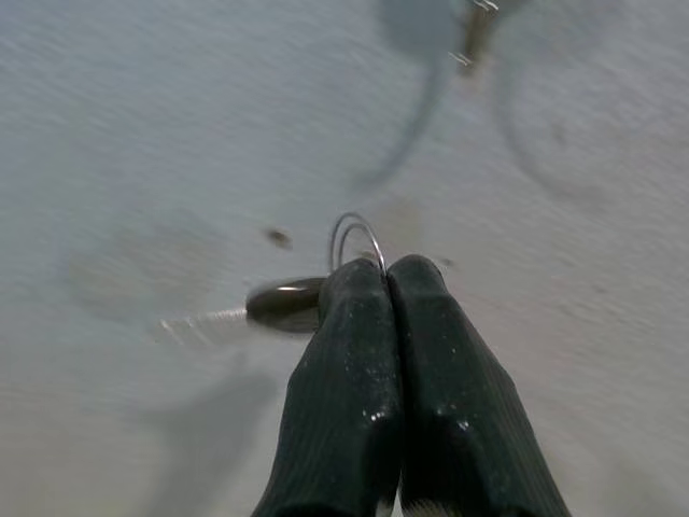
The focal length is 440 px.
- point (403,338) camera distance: 70 mm
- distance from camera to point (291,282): 135 mm
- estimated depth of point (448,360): 63 mm
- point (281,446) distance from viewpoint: 56 mm
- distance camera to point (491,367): 63 mm
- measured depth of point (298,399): 59 mm
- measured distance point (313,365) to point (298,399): 5 mm
